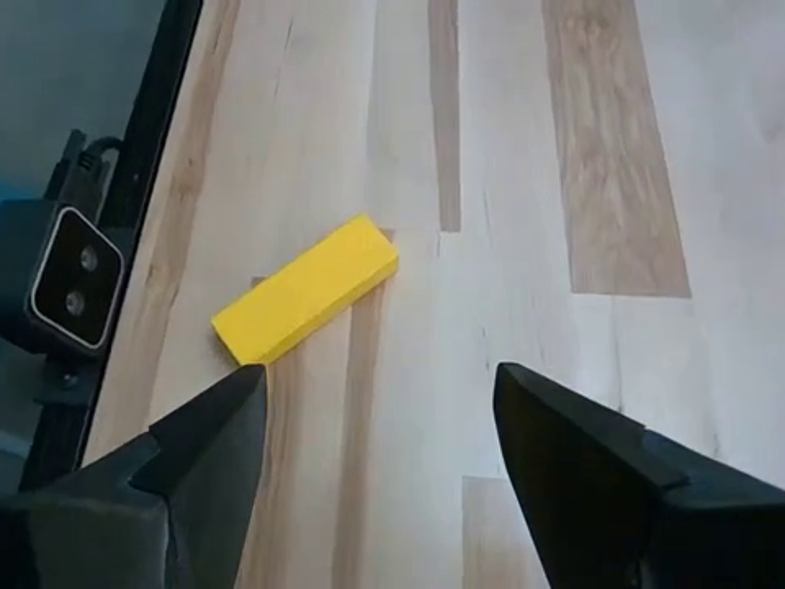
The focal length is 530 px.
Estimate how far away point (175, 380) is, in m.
0.210
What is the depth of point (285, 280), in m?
0.207
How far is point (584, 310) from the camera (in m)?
0.208
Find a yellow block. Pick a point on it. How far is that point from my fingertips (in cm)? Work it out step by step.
Where the fingertips would meet: at (378, 388), depth ≈ 10.9 cm
Yellow block: at (306, 293), depth ≈ 20.5 cm
Forward = object depth - fingertip depth = 20.5 - 10.9 = 9.6 cm
Right of the fingertips ≈ -1.8 cm
Down from the fingertips ≈ -2.0 cm
Distance = √(forward² + right² + down²) = √(9.6² + (-1.8)² + (-2.0)²) = 10.0 cm
